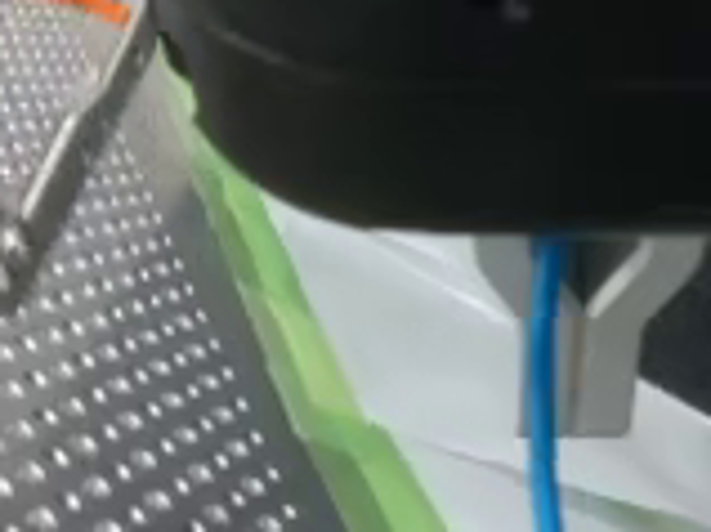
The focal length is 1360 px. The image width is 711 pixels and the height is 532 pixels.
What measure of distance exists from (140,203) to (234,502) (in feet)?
0.709

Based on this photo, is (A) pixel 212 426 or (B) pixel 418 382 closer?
(A) pixel 212 426

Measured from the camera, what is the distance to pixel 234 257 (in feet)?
2.033

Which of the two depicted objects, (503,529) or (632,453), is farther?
(632,453)

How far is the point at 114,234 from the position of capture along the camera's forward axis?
572 mm

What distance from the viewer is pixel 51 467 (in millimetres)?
402

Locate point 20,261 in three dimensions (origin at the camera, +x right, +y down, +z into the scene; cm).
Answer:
(-5.8, -0.1, 24.2)

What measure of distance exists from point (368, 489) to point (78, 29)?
1.321 feet

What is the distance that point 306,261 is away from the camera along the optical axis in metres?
0.671

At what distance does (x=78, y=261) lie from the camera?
53.2cm

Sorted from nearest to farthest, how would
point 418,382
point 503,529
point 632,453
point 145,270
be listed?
point 503,529 → point 145,270 → point 418,382 → point 632,453

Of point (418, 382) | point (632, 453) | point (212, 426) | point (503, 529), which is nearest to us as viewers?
point (212, 426)

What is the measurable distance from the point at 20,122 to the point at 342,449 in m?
0.226

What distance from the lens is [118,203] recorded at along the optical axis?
0.602m

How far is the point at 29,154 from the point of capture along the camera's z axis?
0.599m

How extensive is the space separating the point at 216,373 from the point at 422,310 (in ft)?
0.710

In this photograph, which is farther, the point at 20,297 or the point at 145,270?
the point at 145,270

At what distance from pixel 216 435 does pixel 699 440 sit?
0.423m

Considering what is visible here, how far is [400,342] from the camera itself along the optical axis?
646 mm

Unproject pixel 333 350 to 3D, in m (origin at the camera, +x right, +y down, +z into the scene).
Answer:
(-0.010, 0.037, 0.590)

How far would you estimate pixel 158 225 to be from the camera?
60.4 centimetres

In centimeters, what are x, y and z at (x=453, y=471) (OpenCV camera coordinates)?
(4.0, 8.3, 54.5)

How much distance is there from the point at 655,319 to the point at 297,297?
1.123 feet
